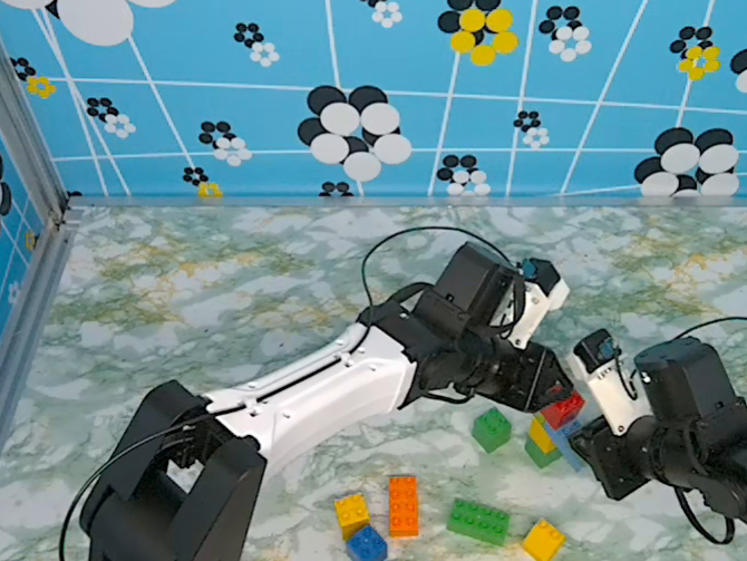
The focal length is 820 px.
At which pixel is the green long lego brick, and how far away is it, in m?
(467, 519), 0.901 m
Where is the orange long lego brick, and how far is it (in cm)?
(404, 495), 92.3 cm
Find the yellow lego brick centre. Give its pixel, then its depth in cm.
(542, 543), 88.5 cm
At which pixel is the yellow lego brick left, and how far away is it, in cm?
(351, 513), 88.8 cm
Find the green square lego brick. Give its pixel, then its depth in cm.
(492, 429), 95.4 cm
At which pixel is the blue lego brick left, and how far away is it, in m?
(368, 549), 0.862 m
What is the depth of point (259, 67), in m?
1.101
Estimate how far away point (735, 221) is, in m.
1.206
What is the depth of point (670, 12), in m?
1.031
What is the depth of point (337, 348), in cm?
62.6
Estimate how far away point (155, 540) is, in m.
0.508
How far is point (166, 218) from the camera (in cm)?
121.6
